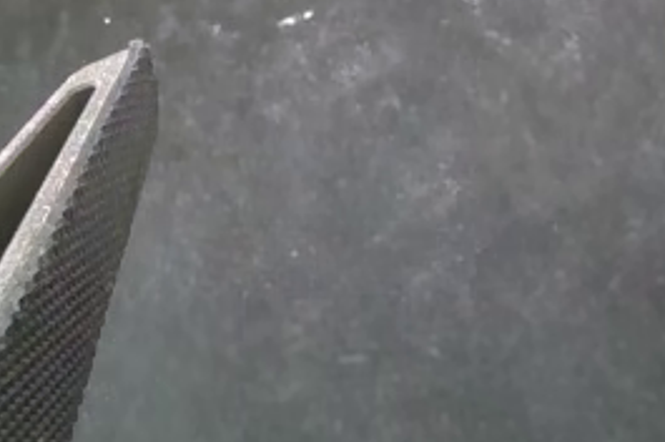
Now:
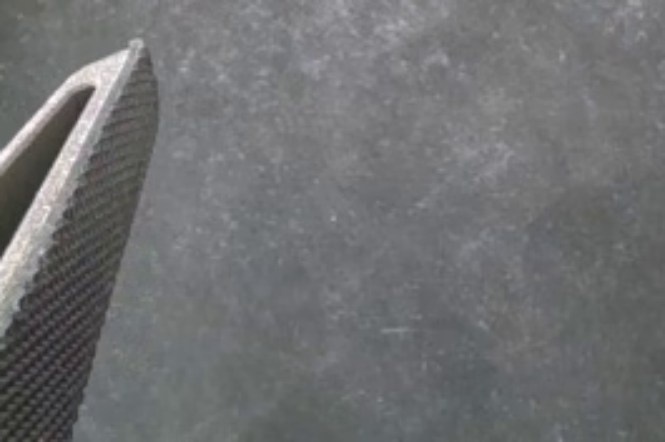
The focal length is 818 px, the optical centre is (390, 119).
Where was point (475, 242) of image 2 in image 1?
[426, 273]
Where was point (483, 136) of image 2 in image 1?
[432, 174]
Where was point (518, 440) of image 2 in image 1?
out of view
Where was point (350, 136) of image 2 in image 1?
[309, 176]
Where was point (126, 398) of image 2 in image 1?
[99, 430]
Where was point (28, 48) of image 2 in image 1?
[5, 98]
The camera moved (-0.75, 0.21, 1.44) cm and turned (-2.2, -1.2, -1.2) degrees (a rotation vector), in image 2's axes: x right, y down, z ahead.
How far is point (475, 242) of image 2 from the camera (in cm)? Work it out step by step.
Same point in image 1: (426, 273)
Lens distortion: small
With the camera's turn undone = (426, 273) rotated by (2.2, 1.2, 1.2) degrees = (440, 242)
Shift in x = 440 − 475 = -35 px
Pixels from centre = 440 − 390 = 50 px
Depth = (focal length × move right − pixels from centre × move ahead) ÷ shift = (818 × (-0.75) − 50 × 1.44) ÷ (-35) = (-613.5 − 72) ÷ (-35) = -685.5 ÷ (-35) = 19.6 cm
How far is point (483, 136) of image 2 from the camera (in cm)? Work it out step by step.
Same point in image 1: (432, 174)
Lens distortion: small
With the camera's turn undone = (432, 174) rotated by (2.2, 1.2, 1.2) degrees = (448, 144)
Shift in x = 448 − 483 = -35 px
Pixels from centre = 448 − 390 = 58 px
Depth = (focal length × move right − pixels from centre × move ahead) ÷ shift = (818 × (-0.75) − 58 × 1.44) ÷ (-35) = (-613.5 − 83.52) ÷ (-35) = -697.02 ÷ (-35) = 19.9 cm
